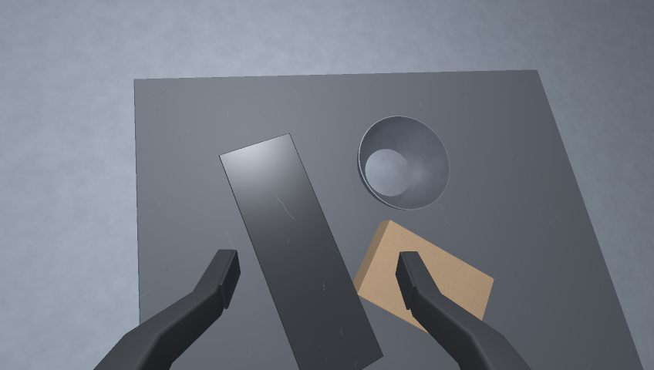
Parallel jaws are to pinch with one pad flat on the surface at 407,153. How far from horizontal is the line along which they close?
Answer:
38 degrees
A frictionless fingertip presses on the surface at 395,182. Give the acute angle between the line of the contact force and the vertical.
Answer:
0 degrees
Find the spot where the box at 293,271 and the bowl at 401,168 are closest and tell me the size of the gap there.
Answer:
9.4 cm
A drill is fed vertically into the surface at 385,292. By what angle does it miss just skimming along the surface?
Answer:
90 degrees
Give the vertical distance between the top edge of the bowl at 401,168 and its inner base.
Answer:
6.2 cm
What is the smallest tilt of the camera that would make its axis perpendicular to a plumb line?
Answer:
73 degrees
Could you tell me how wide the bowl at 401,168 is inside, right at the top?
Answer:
14.5 cm
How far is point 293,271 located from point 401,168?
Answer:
29.5 cm
